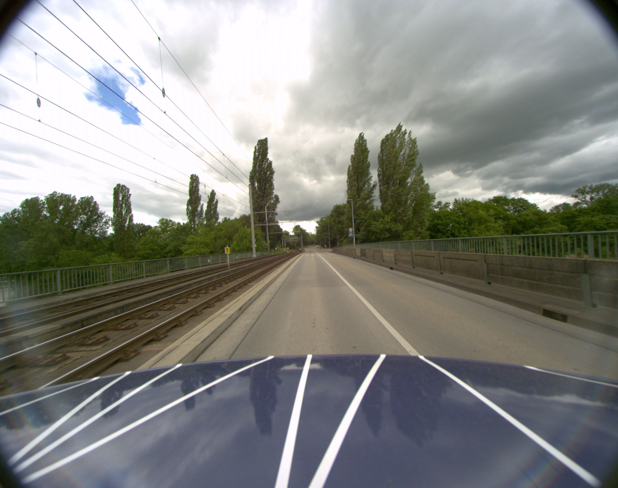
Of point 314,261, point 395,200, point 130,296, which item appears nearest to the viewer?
point 130,296

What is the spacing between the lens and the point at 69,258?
54067 mm

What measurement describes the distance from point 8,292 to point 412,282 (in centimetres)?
1350

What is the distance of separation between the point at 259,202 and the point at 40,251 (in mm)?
60343

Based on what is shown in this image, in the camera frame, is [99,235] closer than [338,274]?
No

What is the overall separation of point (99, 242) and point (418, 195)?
92901 millimetres

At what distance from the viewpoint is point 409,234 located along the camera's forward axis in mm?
42417

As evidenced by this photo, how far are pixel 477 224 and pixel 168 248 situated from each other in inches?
2999

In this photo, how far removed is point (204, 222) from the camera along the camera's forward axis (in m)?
57.9

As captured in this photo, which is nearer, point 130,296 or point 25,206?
point 130,296

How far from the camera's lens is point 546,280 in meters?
4.27

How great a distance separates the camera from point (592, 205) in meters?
78.5

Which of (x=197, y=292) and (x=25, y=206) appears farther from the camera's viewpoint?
(x=25, y=206)

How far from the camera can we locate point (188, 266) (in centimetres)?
1683

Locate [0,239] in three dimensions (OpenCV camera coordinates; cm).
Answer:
(-8053, -188, 5634)

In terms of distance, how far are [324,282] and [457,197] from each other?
66.8 m

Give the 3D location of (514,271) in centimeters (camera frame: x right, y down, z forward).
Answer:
(468, 57, 496)

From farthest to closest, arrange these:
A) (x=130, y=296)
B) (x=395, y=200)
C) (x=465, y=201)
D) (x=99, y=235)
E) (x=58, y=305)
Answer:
(x=99, y=235) > (x=465, y=201) > (x=395, y=200) > (x=130, y=296) > (x=58, y=305)

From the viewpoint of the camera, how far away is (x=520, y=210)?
65.7 metres

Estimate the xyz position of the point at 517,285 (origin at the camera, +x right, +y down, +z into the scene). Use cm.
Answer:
(467, 89, 489)

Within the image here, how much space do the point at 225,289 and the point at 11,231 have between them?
9050 cm

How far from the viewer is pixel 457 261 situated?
690cm

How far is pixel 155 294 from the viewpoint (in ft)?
27.3
